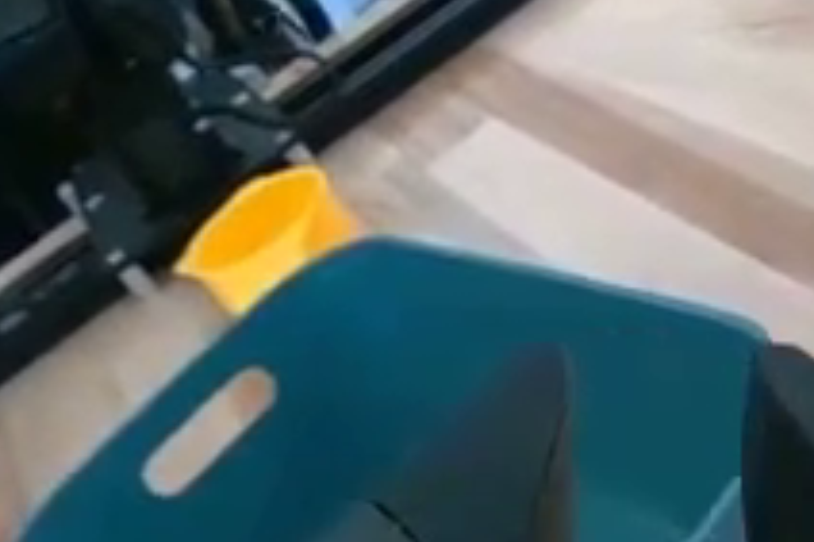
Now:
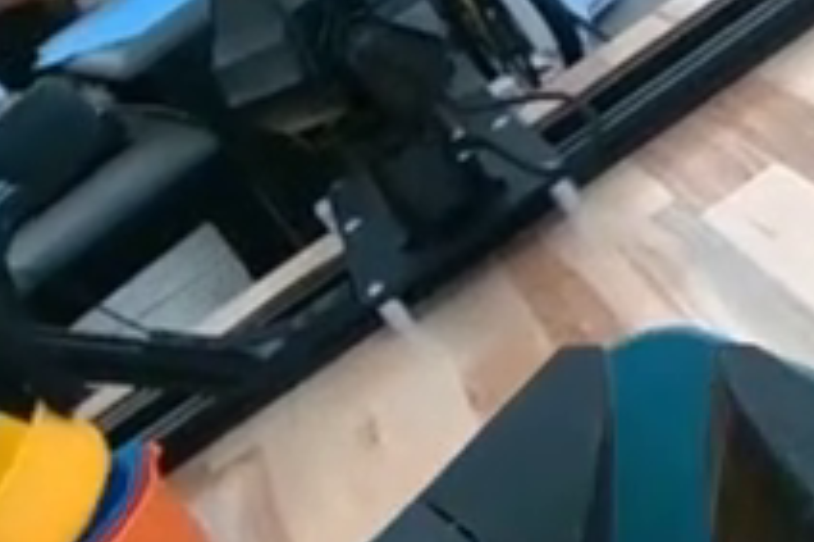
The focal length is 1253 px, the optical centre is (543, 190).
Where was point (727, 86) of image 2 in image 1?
[455, 55]
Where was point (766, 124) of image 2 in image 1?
[487, 87]
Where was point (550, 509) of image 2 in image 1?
on the gripper
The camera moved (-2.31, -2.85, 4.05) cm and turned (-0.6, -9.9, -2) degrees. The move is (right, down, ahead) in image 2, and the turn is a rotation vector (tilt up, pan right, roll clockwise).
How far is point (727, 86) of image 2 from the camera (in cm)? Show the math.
In image 1: (455, 55)
Lens distortion: small
With the camera's turn undone = (455, 55) rotated by (0.6, 9.9, 2) degrees = (677, 42)
Disparity in x = 677 - 727 = -50 px
Pixels from centre = 677 - 543 = 134 px
Depth = (focal length * move right - pixels from centre * move ahead) / disparity = (1253 * (-2.31) - 134 * 4.05) / (-50) = (-2894.43 - 542.7) / (-50) = -3437.13 / (-50) = 68.7 cm
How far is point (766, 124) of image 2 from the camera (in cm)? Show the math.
In image 1: (487, 87)
Lens distortion: small
With the camera's turn undone = (487, 87) rotated by (0.6, 9.9, 2) degrees = (708, 75)
Disparity in x = 708 - 766 = -58 px
Pixels from centre = 708 - 543 = 165 px
Depth = (focal length * move right - pixels from centre * move ahead) / disparity = (1253 * (-2.31) - 165 * 4.05) / (-58) = (-2894.43 - 668.25) / (-58) = -3562.68 / (-58) = 61.4 cm
